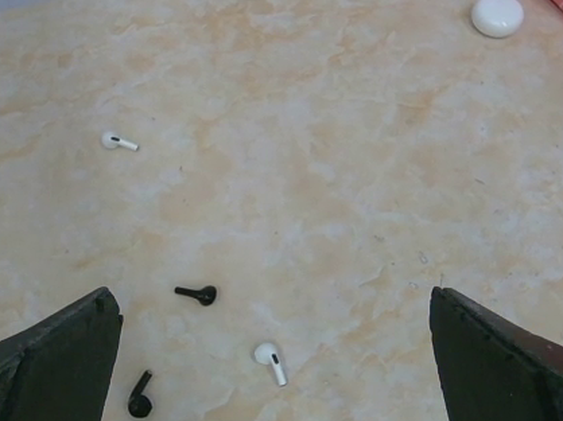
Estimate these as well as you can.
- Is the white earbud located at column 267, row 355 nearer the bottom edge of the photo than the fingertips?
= Yes
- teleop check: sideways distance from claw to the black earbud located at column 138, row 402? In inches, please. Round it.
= 4 to the left
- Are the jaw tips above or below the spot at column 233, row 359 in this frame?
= Above
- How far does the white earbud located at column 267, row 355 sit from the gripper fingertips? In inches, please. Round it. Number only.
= 9
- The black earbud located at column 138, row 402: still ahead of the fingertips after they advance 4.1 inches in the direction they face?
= No
